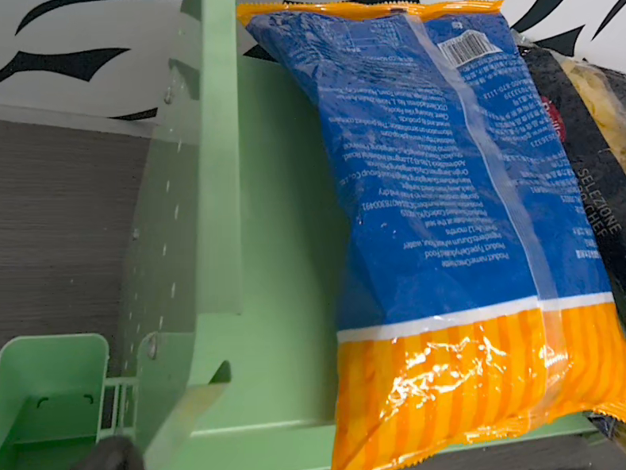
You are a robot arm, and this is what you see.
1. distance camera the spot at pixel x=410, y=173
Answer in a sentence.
I'd say 242 millimetres.
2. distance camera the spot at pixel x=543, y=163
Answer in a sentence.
I'd say 282 millimetres.
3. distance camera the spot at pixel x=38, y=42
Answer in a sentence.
I'd say 529 millimetres.
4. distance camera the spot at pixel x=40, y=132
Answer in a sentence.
I'd say 564 millimetres.
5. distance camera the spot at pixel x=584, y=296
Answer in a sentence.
I'd say 253 millimetres.
